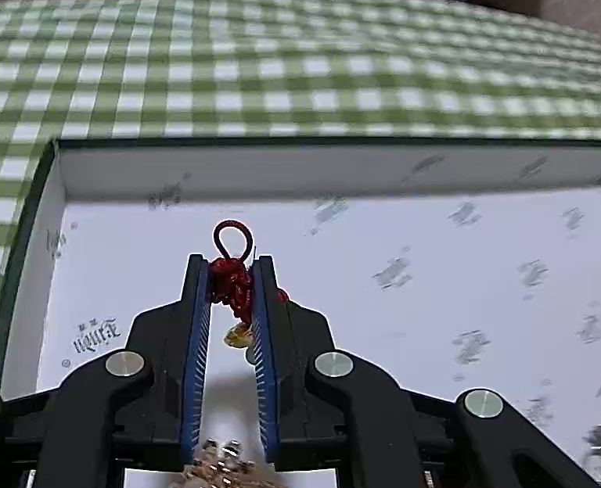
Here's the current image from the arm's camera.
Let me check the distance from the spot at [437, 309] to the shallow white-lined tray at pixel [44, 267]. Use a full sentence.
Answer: As the crow flies, the spot at [437, 309] to the shallow white-lined tray at pixel [44, 267] is 16.2cm.
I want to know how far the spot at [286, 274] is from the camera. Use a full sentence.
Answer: In camera coordinates, the spot at [286, 274] has a depth of 20.1cm.
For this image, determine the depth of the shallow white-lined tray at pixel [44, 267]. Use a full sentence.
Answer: The shallow white-lined tray at pixel [44, 267] appears at a camera distance of 17.0cm.
